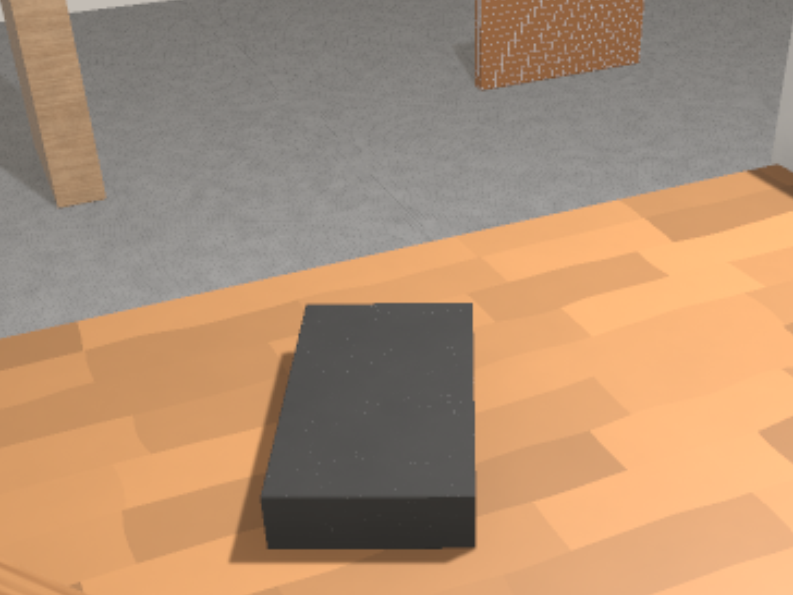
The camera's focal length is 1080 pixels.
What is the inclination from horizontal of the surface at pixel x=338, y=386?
0°
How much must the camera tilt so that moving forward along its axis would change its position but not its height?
30°
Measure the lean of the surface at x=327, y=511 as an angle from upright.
0°
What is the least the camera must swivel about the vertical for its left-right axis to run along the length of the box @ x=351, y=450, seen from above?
87°
